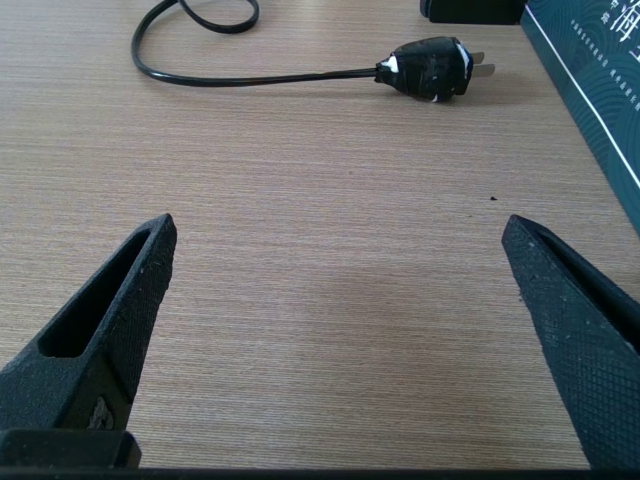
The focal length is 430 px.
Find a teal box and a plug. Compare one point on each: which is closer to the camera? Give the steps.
Teal box: pixel (635, 57), depth ≈ 18.2 cm
Plug: pixel (427, 69), depth ≈ 21.5 cm
Comparison: 18.2 < 21.5
Closer to the camera: teal box
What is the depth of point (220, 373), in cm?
13.6
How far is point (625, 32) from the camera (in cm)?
18.9
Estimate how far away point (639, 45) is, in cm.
18.0
